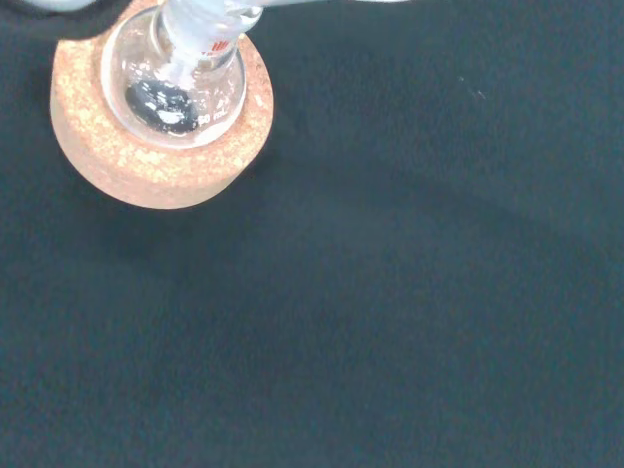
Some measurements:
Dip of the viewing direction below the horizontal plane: 62 deg
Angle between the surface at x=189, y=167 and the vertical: 75 deg
